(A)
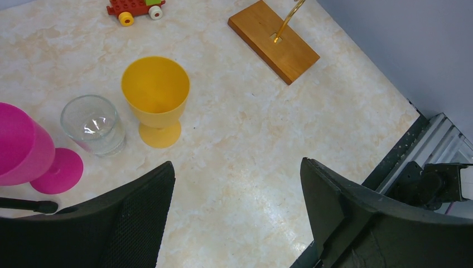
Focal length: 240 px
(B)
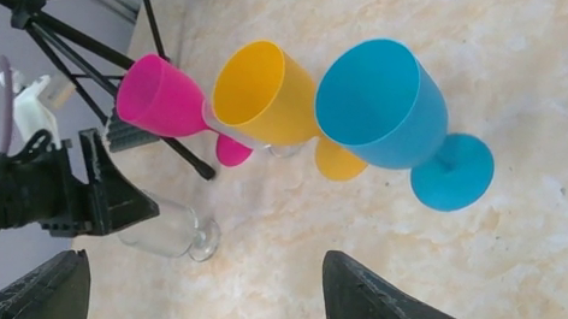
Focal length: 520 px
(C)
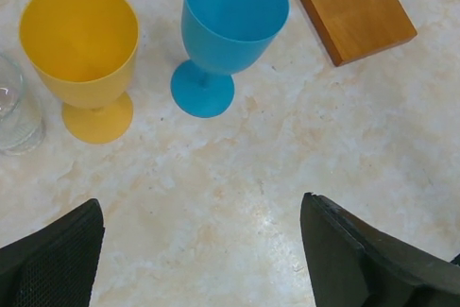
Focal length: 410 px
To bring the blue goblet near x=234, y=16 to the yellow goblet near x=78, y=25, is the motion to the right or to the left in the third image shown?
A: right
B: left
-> B
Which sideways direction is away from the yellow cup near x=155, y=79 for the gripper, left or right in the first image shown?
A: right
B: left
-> A
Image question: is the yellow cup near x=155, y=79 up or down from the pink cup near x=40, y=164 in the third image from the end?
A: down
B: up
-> B
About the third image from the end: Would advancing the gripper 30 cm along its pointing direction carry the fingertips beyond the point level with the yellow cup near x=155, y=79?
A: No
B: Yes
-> B
